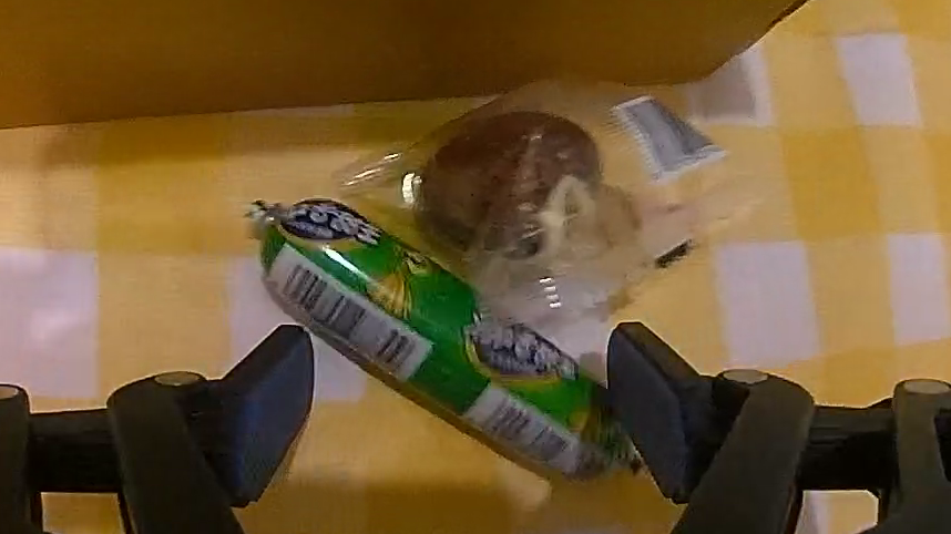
From the brown pastry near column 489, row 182, is the green snack bar down or up in the frame?
Answer:
Down
Looking at this image, is the brown pastry narrow enough for a gripper whose fingers open to 6 centimetres?
Answer:
Yes
